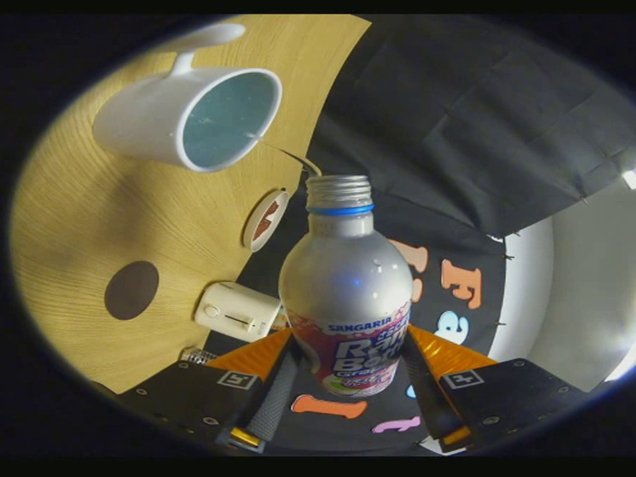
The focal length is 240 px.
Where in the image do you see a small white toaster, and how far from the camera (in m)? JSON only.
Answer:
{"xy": [236, 311], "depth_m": 0.462}

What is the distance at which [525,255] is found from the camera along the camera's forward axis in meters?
1.175

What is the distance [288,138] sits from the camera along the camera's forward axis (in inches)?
19.90

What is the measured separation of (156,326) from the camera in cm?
29.4

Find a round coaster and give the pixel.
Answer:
(265, 220)

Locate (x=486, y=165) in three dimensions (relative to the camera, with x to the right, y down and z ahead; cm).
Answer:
(63.1, -32.9, 69.3)

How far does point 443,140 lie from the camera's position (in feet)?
2.229

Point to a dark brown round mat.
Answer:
[131,290]

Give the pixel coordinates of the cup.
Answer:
(187,116)

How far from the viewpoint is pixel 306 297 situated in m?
0.098

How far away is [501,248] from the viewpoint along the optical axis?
1.048 m

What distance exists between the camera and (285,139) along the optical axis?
49.6 centimetres

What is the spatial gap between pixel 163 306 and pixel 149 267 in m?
0.116

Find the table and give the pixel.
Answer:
[86,214]

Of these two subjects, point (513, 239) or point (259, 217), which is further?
point (513, 239)

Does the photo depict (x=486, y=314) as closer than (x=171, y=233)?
No

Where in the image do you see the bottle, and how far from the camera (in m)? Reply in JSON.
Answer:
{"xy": [346, 286], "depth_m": 0.092}

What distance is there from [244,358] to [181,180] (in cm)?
23.6

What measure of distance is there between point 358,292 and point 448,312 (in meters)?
1.016

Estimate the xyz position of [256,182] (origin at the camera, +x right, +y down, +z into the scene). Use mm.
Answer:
(-135, -138, 485)

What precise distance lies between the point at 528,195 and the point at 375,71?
0.858 metres

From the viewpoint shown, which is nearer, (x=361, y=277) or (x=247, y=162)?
(x=361, y=277)

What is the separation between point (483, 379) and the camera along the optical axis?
0.189ft
